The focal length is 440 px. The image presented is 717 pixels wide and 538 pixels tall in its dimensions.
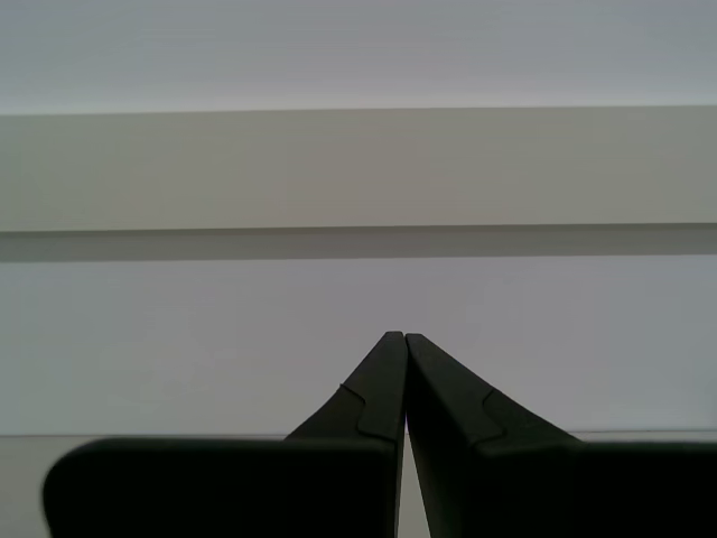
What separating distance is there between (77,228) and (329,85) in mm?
304

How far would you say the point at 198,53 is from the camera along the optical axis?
1.332ft

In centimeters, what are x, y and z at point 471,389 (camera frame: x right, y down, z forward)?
(1.8, 2.0, 7.3)

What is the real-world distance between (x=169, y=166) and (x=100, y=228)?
106 millimetres

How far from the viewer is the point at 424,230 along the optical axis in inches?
19.25

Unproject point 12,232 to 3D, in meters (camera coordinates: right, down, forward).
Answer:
(-0.402, -0.044, 0.486)

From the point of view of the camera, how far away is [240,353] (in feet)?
1.733

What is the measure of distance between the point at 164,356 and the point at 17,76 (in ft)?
1.073

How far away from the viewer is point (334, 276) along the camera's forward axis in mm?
504

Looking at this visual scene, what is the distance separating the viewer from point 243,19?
399 millimetres

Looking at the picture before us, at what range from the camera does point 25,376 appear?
53.6 centimetres

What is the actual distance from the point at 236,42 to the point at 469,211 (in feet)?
0.918

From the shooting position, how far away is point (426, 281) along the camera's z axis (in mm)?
505

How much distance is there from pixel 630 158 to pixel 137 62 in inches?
19.41

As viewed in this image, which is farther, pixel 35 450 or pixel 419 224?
pixel 35 450

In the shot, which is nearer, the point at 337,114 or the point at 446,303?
the point at 337,114

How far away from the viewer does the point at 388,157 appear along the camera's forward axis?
429 millimetres

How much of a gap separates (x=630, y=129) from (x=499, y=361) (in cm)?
28.9

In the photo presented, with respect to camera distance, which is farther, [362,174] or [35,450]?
[35,450]

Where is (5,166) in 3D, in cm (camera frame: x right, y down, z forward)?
(-36.3, -10.5, 43.0)

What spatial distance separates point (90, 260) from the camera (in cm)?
50.0
